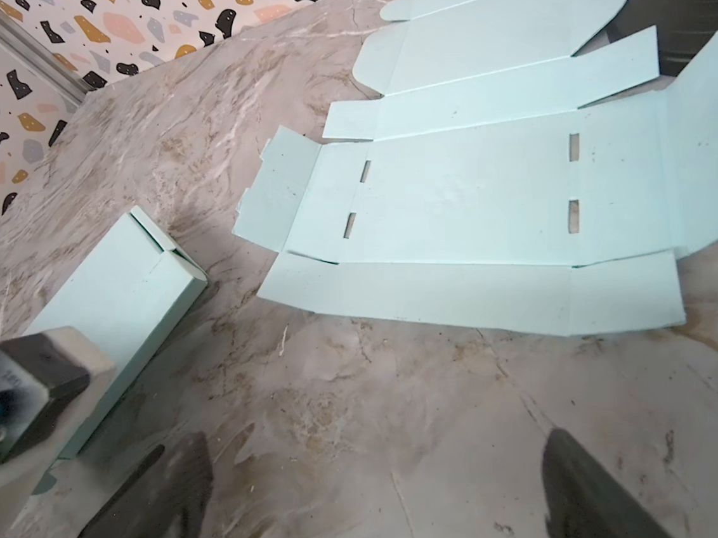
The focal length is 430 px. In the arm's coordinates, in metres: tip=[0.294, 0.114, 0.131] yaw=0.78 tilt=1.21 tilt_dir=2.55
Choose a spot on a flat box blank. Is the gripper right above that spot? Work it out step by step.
Flat box blank: pixel (467, 210)
Going straight down, the gripper lands at: (500, 515)
Offset right in the picture ≈ 0.010 m (measured parallel to the ground, though from here the point appears left of the landing spot)
Offset up in the picture ≈ 0.145 m
Picture right, in the arm's axes = (cos(yaw), sin(yaw)) = (cos(0.78), sin(0.78)) = (0.711, 0.703)
Picture up, in the arm's axes = (-sin(yaw), cos(yaw)) = (-0.703, 0.711)
Move = offset right × picture right + offset up × picture up = 0.010 × (0.711, 0.703) + 0.145 × (-0.703, 0.711) = (-0.095, 0.110) m
Target = tip + move = (0.294, 0.114) + (-0.095, 0.110) = (0.199, 0.224) m
Distance to move = √((-0.095)² + 0.110²) = 0.145 m
Lined up (within 0.02 m)? 0.145 ≥ 0.02, so no
